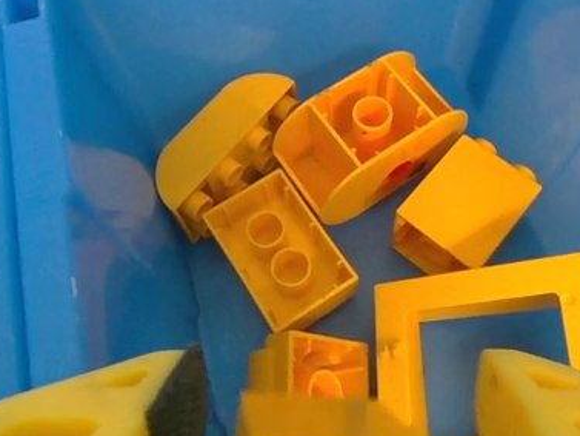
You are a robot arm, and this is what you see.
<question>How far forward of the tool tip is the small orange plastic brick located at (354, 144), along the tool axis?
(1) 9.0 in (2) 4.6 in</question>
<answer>(2)</answer>
